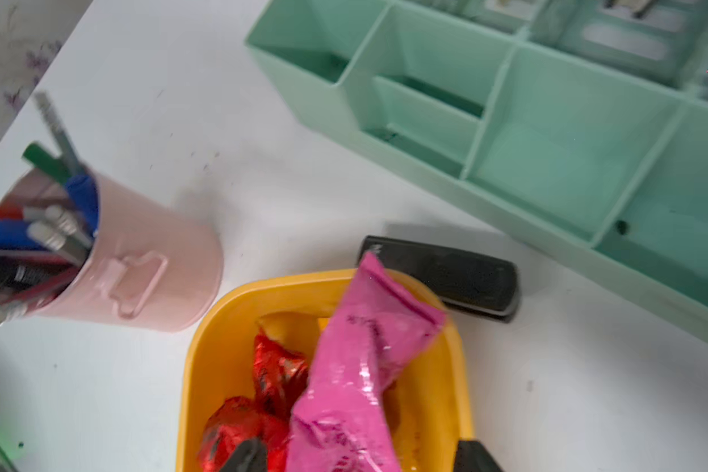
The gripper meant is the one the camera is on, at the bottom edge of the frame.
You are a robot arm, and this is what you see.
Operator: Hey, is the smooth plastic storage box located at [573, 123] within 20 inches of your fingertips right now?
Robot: yes
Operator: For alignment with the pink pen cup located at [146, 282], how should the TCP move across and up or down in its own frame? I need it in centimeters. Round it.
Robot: 13 centimeters left / 4 centimeters down
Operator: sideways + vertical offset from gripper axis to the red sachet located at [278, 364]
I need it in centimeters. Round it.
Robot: 4 centimeters left / 8 centimeters down
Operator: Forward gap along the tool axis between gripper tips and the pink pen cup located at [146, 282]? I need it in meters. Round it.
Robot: 0.14 meters
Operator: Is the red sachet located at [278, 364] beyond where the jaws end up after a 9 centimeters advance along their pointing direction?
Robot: yes
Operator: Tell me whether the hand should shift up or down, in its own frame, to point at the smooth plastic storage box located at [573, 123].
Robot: up
